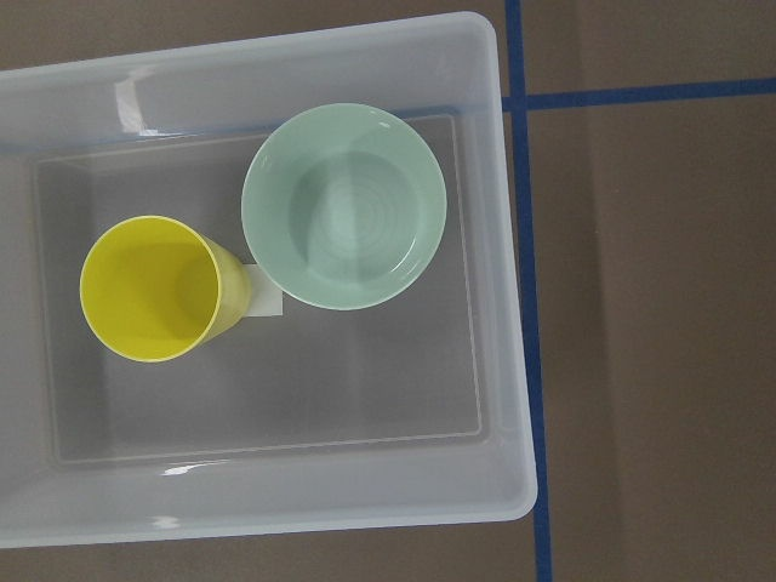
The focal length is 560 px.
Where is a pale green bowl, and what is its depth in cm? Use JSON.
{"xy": [346, 199], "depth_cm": 36.7}
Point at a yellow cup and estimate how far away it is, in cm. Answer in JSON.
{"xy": [163, 290], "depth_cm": 35.9}
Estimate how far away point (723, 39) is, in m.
0.35
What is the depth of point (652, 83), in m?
0.36
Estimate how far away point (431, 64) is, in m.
0.30
